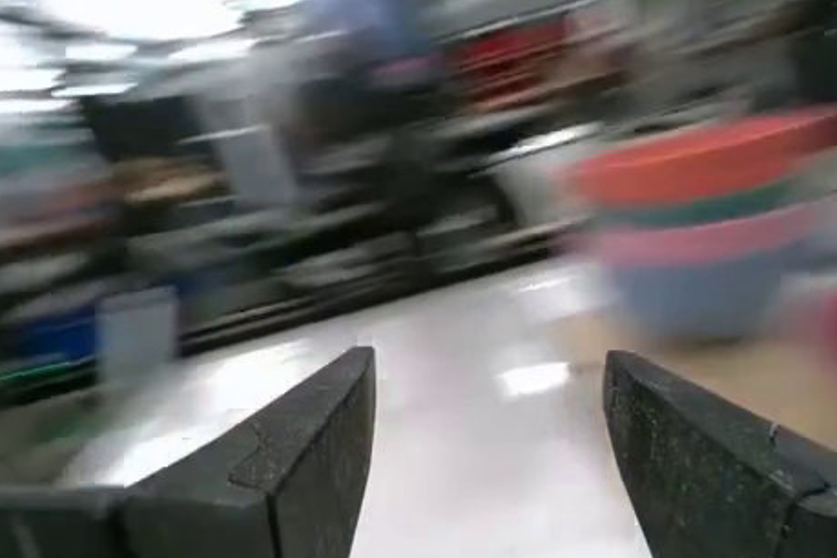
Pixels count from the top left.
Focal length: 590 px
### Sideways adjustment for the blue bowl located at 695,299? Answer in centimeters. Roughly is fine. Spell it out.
Fourteen centimetres right.

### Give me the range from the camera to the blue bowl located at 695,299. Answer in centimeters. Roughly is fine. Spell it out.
Thirty-five centimetres.

